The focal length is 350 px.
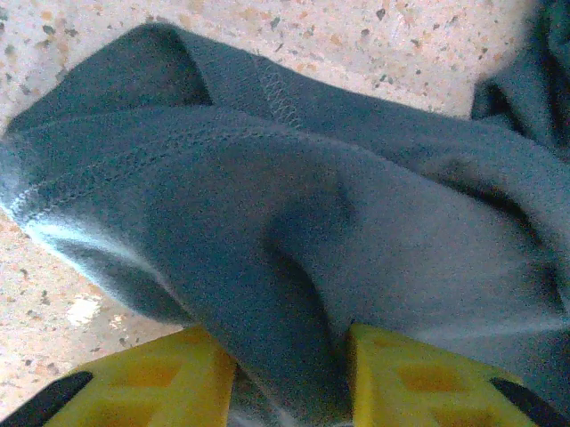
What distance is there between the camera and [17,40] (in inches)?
3.21

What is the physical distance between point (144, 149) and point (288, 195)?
1.25 inches

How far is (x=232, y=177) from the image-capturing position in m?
0.07

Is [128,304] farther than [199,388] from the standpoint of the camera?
Yes

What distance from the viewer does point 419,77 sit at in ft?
0.34

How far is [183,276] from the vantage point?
71mm

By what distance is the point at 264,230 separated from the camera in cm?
7.8

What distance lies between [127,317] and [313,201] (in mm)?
65

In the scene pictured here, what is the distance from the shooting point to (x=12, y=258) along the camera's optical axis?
0.09 meters

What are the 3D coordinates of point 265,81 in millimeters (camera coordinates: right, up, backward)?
(-5, 34, -88)

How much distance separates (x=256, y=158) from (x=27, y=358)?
0.09m

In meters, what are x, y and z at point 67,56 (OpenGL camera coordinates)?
(-0.053, 0.038, -0.084)

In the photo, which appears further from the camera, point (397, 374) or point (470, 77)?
point (470, 77)

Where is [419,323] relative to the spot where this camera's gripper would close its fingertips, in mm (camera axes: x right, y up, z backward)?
(35, 4, -1)

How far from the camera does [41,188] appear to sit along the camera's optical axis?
6.9 cm

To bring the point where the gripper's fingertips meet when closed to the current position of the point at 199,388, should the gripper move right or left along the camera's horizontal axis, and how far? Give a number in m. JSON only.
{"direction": "left", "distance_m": 0.017}

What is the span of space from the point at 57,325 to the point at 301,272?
0.237 feet

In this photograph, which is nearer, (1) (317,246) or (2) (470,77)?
(1) (317,246)

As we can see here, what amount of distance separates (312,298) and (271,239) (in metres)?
0.02

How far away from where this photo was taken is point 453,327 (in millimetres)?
96

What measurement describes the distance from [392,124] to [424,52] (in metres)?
0.03

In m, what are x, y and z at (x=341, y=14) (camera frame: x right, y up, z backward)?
(0.016, 0.055, -0.094)

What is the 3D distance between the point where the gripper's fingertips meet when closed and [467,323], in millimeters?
50

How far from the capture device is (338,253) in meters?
0.08
